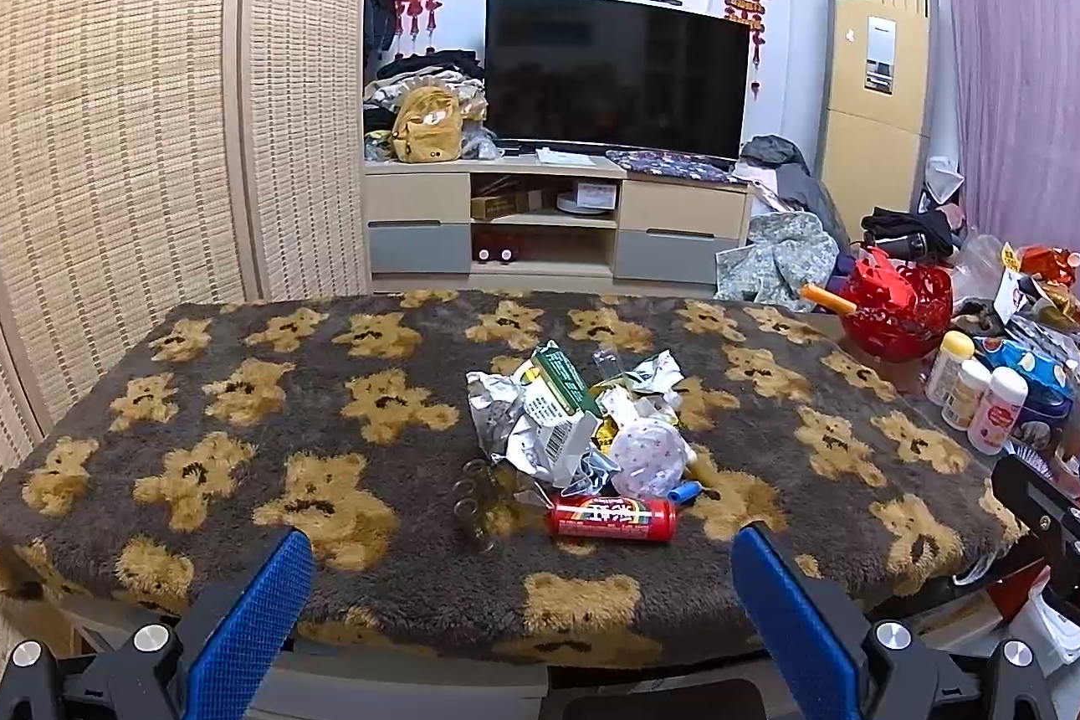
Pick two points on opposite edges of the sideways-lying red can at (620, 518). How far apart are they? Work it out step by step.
True size ≈ 9.6 cm
Edge pixels: (548, 515), (677, 521)
Size in the image = √((677 - 548)² + (521 - 515)²) = 129 px
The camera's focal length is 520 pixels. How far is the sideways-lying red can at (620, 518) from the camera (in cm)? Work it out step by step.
Distance = focal length · true size / size in the image = 520 · 9.6 / 129 = 38.7 cm
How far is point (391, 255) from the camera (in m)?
1.742
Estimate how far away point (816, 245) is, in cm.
159.5
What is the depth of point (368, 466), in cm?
43.2
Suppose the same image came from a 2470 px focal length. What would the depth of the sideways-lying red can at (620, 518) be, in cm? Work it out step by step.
Distance = focal length · true size / size in the image = 2470 · 9.6 / 129 = 183.8 cm
